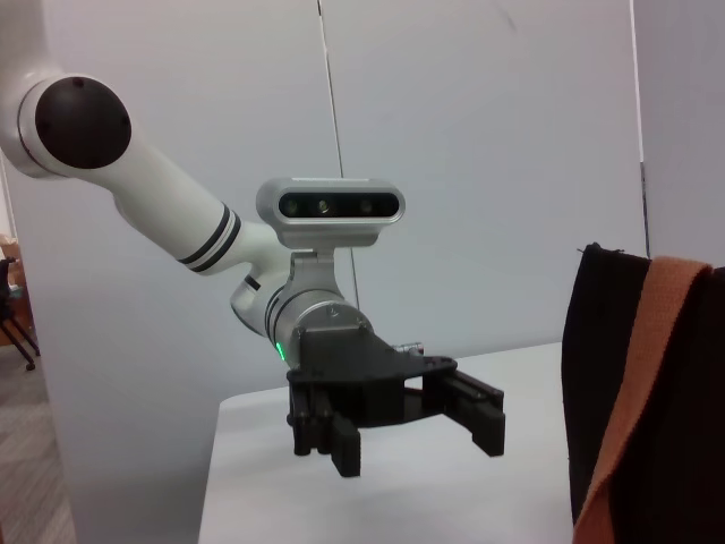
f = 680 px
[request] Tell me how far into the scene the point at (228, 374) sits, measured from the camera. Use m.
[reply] 0.871
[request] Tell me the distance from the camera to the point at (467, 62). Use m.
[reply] 0.885
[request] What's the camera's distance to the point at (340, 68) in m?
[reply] 0.856
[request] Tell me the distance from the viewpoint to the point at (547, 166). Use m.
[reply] 0.923
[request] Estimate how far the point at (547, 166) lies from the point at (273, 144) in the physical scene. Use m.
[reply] 0.365
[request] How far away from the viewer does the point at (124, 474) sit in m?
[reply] 0.860
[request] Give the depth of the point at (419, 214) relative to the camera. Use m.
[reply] 0.898
